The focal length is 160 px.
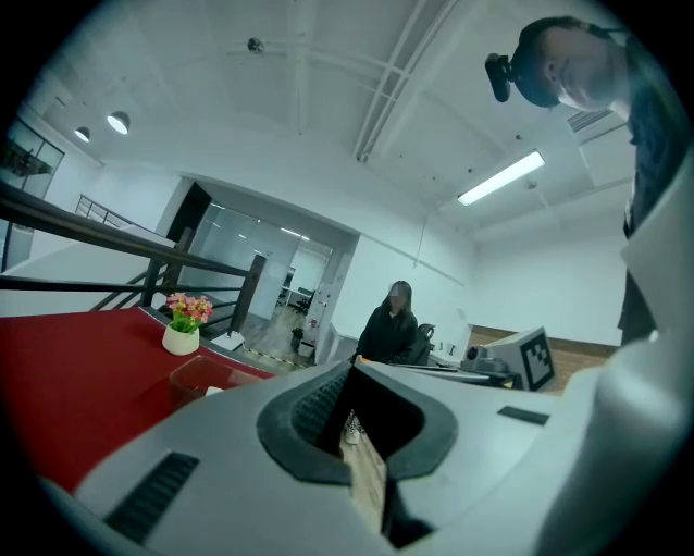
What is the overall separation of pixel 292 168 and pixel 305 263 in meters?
2.903

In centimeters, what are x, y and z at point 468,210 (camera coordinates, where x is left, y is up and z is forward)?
(-222.5, 125.0, 248.2)

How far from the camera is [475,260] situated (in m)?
2.973

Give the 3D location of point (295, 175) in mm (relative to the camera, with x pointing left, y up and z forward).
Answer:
(831, 1645, 2327)

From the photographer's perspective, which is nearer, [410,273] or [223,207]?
[410,273]

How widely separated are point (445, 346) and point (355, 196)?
3.139 meters

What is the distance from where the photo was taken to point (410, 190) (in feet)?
9.026

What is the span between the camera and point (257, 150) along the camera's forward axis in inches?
86.56

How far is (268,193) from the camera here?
7.325 ft

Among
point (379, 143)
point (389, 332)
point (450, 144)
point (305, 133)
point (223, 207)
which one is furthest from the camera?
point (223, 207)

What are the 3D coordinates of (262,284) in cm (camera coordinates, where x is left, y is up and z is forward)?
(217.0, -16.6, 395.3)

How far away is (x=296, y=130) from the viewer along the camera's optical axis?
7.755 ft

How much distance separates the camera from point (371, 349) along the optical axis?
1316 millimetres

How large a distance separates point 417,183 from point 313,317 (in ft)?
11.032

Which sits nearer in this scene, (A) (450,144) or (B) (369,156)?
(A) (450,144)

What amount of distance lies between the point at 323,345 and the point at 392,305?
1.449 metres

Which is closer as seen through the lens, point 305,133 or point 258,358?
point 258,358

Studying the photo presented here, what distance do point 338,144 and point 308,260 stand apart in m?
3.204

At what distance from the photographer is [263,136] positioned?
7.290ft

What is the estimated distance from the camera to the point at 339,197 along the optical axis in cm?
245.5

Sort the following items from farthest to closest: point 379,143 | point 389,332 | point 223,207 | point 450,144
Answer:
1. point 223,207
2. point 379,143
3. point 450,144
4. point 389,332

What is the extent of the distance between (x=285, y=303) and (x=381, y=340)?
4171 millimetres

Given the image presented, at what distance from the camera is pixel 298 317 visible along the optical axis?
192.20 inches
